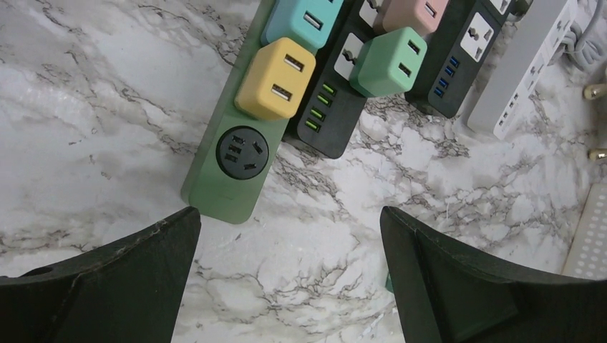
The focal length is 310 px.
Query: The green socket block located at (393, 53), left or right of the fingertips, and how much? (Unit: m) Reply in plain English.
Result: To be in line with the green socket block located at (393, 53), the fingertips should slide 0.066 meters to the right.
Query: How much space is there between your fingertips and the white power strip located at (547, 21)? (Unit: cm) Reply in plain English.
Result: The white power strip located at (547, 21) lies roughly 35.8 centimeters from the fingertips.
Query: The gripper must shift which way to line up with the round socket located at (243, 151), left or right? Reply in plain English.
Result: To center on the round socket located at (243, 151), the arm must translate left.
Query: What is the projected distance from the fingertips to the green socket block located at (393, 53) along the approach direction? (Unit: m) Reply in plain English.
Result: The fingertips would come level with the green socket block located at (393, 53) after a forward move of 0.114 meters.
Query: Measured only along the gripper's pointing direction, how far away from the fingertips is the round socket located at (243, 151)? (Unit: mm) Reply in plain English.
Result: The gripper's remaining advance to be level with the round socket located at (243, 151) is 65 millimeters.
